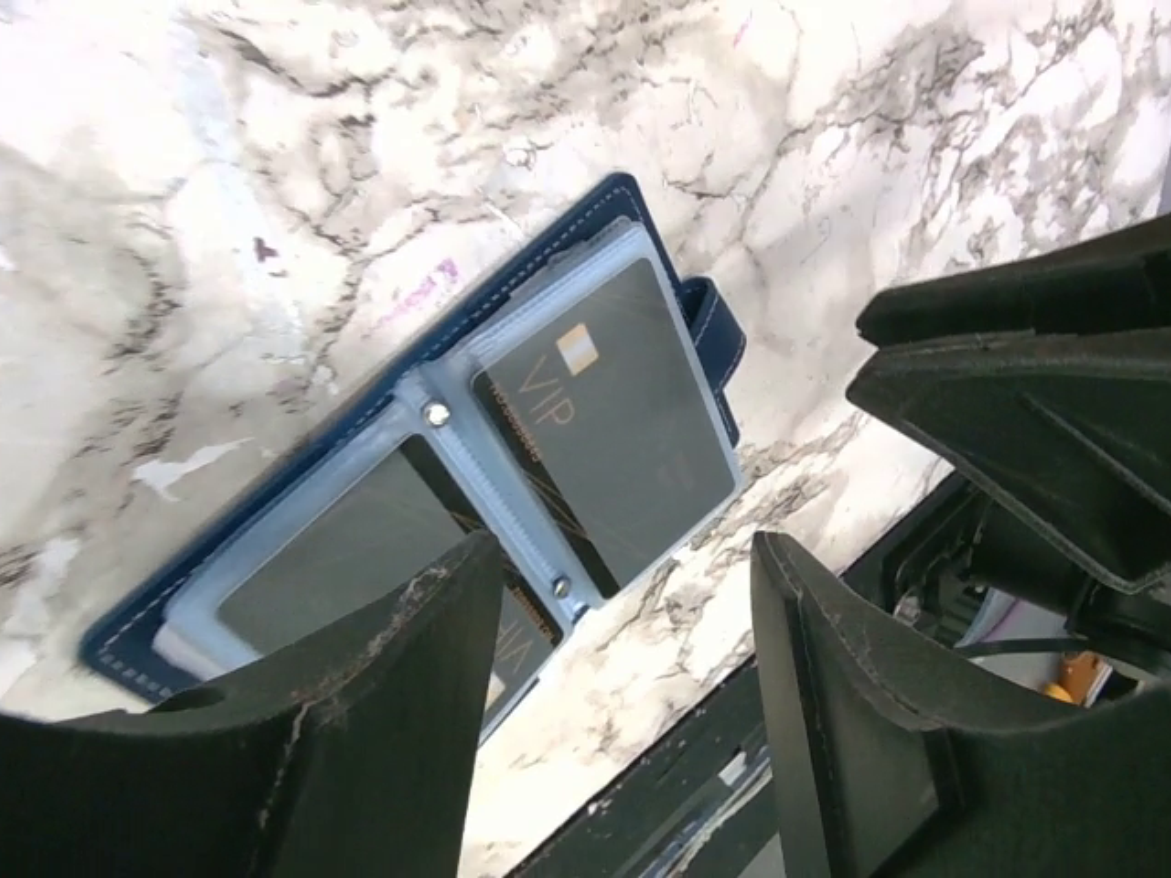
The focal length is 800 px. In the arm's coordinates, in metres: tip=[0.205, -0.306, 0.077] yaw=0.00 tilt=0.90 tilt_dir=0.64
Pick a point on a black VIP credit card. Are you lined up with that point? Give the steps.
Black VIP credit card: pixel (593, 401)
Where the gripper would land if lowered vertically: (467, 467)
Gap right in the image ~ 0.034 m
Gap up in the image ~ 0.010 m
Image right, in the arm's axes = (cos(yaw), sin(yaw)) = (cos(0.00), sin(0.00)) = (1.000, 0.000)
Image up, in the arm's axes = (-sin(yaw), cos(yaw)) = (0.000, 1.000)
Move = gap right * image right + gap up * image up = 0.034 * (1.000, 0.000) + 0.010 * (0.000, 1.000) = (0.034, 0.010) m
Goal = tip + move = (0.205, -0.306) + (0.034, 0.010) = (0.239, -0.296) m
Distance to move = sqrt(0.034**2 + 0.010**2) = 0.035 m
Lined up (within 0.02 m)? 0.035 >= 0.02, so no
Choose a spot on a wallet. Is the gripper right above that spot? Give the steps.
Wallet: pixel (538, 430)
Where the gripper would land if lowered vertically: (467, 467)
Gap right in the image ~ 0.018 m
Gap up in the image ~ 0.005 m
Image right, in the arm's axes = (cos(yaw), sin(yaw)) = (cos(0.00), sin(0.00)) = (1.000, 0.000)
Image up, in the arm's axes = (-sin(yaw), cos(yaw)) = (0.000, 1.000)
Move = gap right * image right + gap up * image up = 0.018 * (1.000, 0.000) + 0.005 * (0.000, 1.000) = (0.018, 0.005) m
Goal = tip + move = (0.205, -0.306) + (0.018, 0.005) = (0.223, -0.301) m
Distance to move = sqrt(0.018**2 + 0.005**2) = 0.019 m
Lined up (within 0.02 m)? 0.019 < 0.02, so yes
